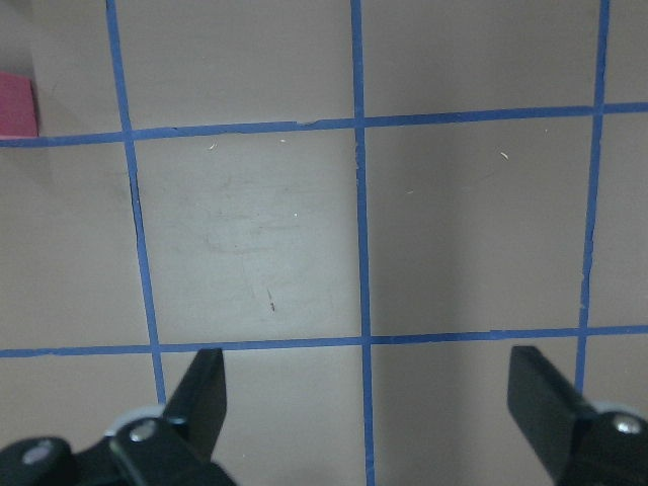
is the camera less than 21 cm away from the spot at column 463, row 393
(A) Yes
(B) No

B

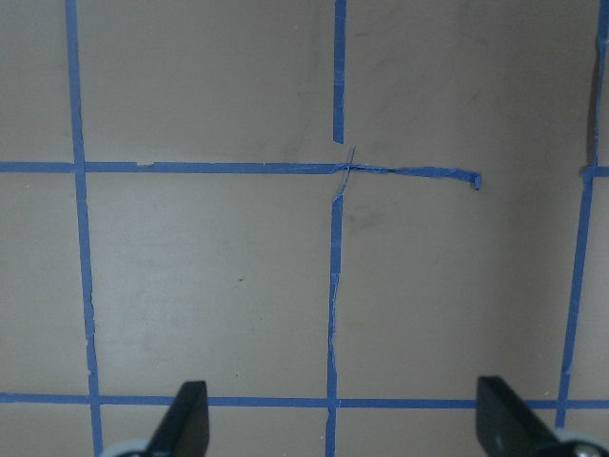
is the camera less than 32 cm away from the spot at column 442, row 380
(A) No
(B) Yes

A

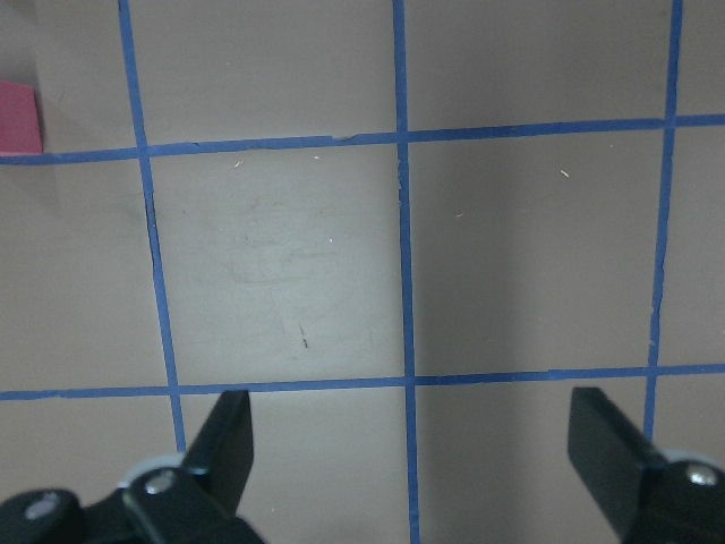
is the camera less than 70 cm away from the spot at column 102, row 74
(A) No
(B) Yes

B

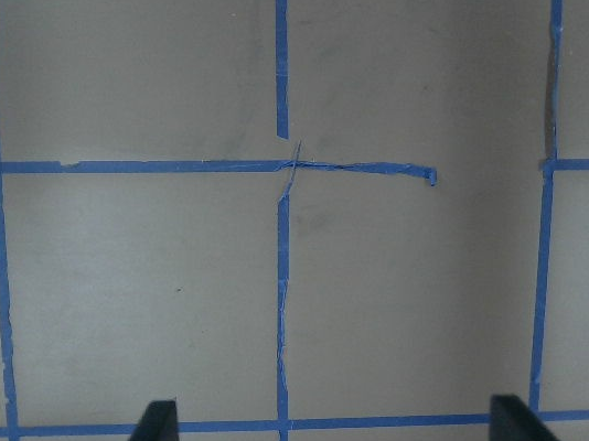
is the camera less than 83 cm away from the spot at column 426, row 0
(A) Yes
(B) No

A

